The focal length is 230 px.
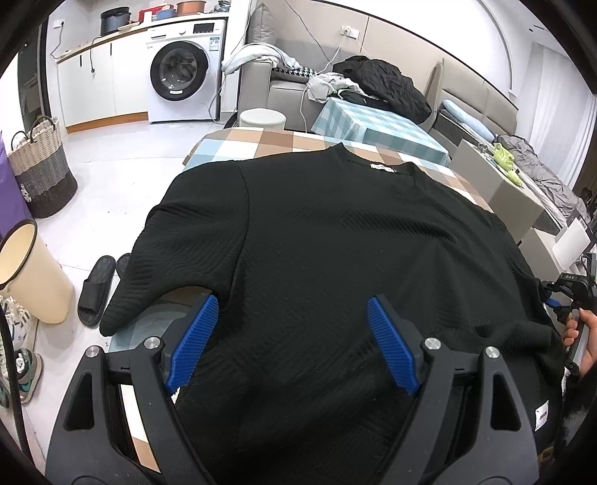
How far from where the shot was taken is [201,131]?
1726 mm

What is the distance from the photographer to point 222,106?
1.841m

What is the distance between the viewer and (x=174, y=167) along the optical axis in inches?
51.63

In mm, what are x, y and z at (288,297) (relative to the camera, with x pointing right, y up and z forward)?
(-3, -59, 211)

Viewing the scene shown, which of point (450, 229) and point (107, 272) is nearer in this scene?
point (450, 229)

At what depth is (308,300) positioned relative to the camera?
0.698 ft

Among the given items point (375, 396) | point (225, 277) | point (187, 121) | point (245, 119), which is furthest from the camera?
point (187, 121)

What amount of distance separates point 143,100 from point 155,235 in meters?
2.420

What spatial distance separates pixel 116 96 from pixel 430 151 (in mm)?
2892

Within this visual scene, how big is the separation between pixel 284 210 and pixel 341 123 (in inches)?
46.28

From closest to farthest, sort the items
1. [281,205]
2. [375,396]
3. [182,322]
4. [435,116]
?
[182,322] < [375,396] < [281,205] < [435,116]

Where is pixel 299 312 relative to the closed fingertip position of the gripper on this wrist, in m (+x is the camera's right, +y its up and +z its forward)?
(0.007, -0.035, 0.072)

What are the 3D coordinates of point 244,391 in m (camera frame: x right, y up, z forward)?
(-0.036, -0.120, 0.145)

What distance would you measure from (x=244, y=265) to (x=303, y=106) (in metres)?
1.742

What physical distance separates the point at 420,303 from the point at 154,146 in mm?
1928

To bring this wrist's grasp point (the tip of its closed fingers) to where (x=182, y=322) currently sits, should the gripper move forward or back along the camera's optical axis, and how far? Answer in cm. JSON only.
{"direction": "back", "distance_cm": 4.6}

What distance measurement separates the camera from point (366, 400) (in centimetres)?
15.1

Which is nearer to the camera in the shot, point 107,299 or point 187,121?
point 107,299

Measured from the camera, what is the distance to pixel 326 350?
18.1 centimetres

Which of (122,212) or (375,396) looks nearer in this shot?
(375,396)

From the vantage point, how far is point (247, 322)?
0.612 ft

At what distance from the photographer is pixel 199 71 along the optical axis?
146.8 cm

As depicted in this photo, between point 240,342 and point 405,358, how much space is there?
14.1 centimetres

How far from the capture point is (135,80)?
1501 mm

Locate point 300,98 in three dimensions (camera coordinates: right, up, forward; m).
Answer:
(0.071, 1.066, 1.571)

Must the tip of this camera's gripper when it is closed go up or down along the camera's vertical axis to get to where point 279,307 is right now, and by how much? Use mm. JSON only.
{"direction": "down", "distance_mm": 31}

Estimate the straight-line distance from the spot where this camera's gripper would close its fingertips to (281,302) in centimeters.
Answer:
8.1
